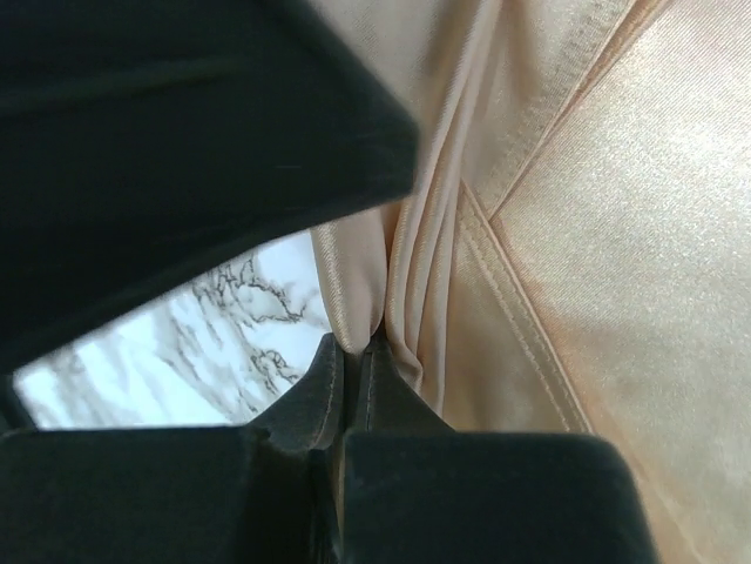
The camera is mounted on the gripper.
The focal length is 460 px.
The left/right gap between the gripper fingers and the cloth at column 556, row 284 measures 5 cm to the right.
